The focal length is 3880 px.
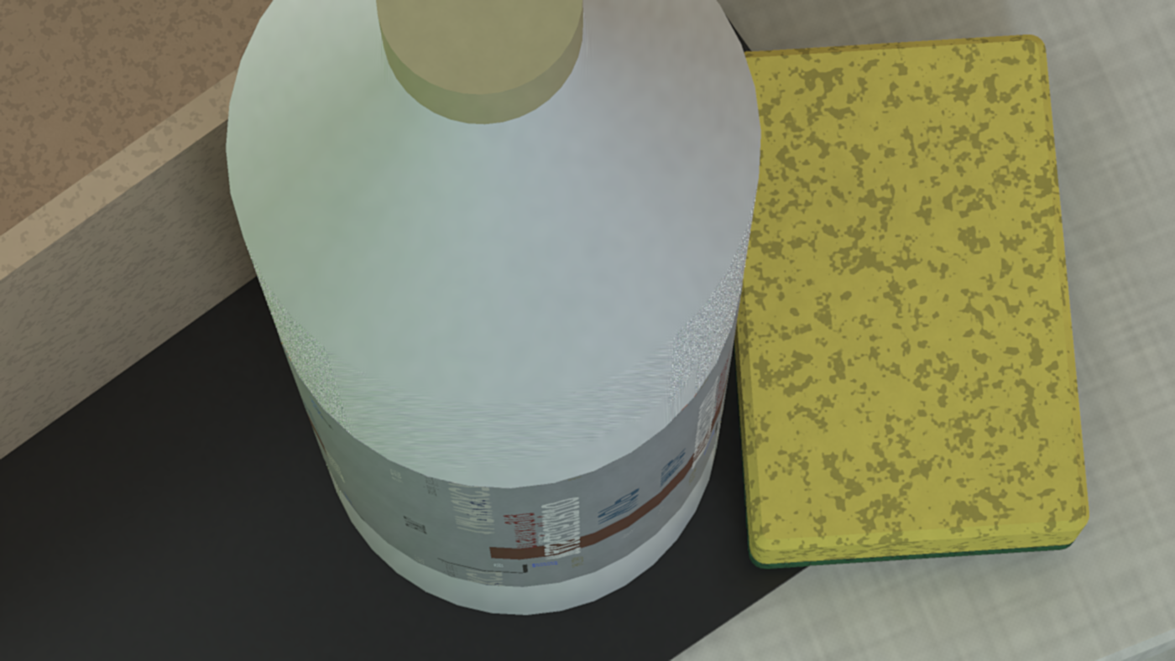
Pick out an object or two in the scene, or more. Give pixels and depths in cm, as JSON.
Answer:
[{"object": "bottle", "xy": [503, 272], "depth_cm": 60.5}]

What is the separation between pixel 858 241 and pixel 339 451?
0.152 m

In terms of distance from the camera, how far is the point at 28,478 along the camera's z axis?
2.830ft

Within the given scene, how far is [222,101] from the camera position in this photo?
760 millimetres

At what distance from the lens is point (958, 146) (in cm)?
85.0

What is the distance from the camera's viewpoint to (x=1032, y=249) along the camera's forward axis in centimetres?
84.5

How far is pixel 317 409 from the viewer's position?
0.722m

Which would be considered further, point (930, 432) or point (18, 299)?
point (930, 432)

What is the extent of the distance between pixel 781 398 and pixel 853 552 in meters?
0.037

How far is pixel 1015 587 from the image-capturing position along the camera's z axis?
0.859m

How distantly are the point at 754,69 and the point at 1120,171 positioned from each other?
91 mm

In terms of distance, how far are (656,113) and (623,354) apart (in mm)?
44

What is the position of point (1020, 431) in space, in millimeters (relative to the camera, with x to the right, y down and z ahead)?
(93, 22, 836)

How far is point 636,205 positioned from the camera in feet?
1.994

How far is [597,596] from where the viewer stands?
853mm

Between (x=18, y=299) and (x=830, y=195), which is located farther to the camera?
(x=830, y=195)

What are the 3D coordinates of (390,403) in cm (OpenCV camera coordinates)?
(-3.3, 1.2, 64.8)

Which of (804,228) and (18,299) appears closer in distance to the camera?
(18,299)
